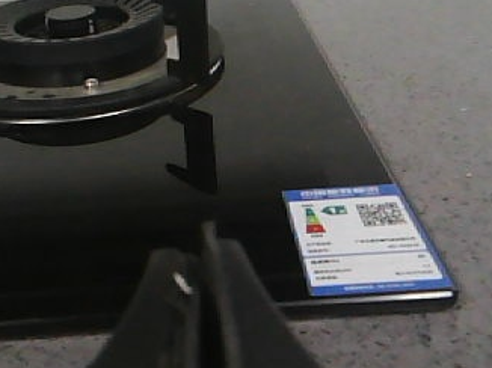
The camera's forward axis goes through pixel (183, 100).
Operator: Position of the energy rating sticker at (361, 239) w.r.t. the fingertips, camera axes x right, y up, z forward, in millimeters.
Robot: [60, -17, 146]
